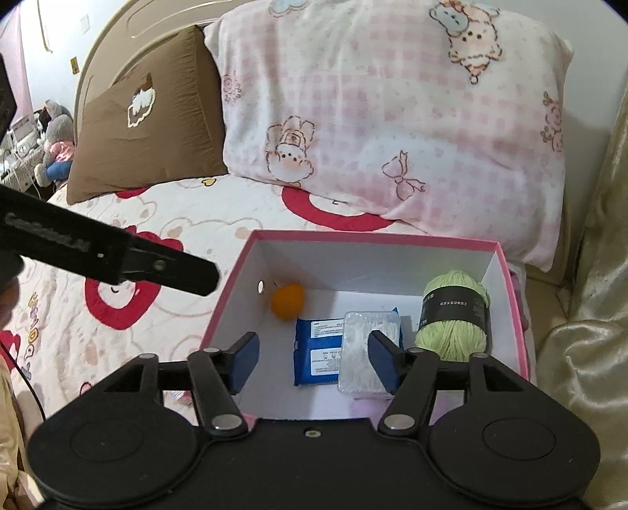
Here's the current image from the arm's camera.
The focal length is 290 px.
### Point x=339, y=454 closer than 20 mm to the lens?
no

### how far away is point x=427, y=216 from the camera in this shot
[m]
0.402 m

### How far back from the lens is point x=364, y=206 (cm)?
46.9 cm

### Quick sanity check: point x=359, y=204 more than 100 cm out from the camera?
no

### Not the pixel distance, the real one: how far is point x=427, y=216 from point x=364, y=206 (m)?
0.110 m

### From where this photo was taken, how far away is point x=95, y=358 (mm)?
354 mm

